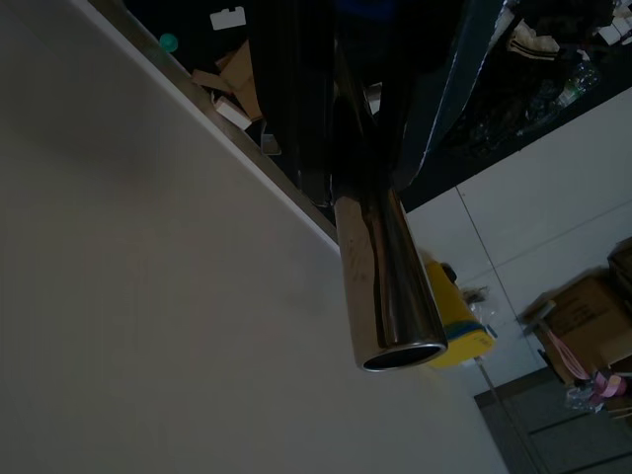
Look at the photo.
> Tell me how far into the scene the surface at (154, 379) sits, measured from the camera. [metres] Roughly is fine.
Its depth is about 0.34 metres.
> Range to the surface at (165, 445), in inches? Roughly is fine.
Maybe 12 inches.
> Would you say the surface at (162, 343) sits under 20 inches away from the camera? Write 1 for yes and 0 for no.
1
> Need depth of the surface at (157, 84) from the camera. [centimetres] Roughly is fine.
The depth is 62 centimetres.
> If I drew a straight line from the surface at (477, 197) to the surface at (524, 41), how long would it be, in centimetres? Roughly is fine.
The distance is about 45 centimetres.
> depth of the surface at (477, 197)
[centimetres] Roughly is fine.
About 114 centimetres from the camera.
